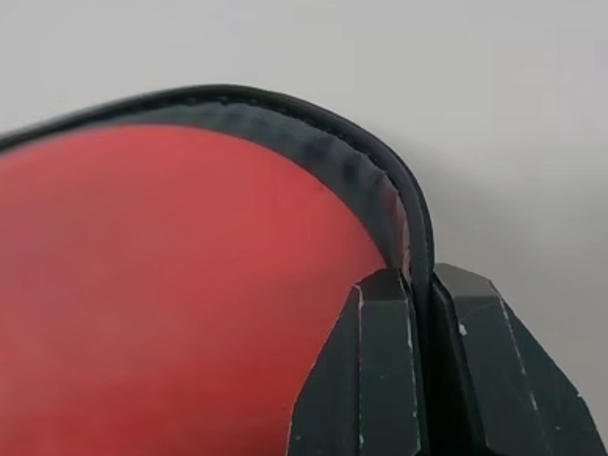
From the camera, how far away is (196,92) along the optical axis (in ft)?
0.557

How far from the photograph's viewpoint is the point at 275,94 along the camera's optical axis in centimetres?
14.5

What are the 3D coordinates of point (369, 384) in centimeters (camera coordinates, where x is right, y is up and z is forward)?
(0.7, -1.7, 6.7)

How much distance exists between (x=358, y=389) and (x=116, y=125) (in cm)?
11.7

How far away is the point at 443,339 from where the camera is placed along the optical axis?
7.6 centimetres

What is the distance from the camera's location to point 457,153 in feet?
0.537

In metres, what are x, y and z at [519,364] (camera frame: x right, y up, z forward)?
(0.024, -0.015, 0.068)

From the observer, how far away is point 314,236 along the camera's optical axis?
115 millimetres

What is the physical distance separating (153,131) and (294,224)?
4.7 cm

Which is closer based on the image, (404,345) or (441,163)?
(404,345)

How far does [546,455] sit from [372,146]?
0.245 feet

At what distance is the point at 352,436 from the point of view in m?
0.062

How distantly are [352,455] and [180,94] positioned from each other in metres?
0.136

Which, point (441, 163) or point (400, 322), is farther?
point (441, 163)

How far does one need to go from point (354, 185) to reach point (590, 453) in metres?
0.071

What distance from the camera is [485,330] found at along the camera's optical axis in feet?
0.238

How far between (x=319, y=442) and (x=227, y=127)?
9.6cm

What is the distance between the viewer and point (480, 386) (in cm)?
6.6

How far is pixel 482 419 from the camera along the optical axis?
0.062 metres

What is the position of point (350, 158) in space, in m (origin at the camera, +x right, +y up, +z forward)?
(0.010, 0.014, 0.125)
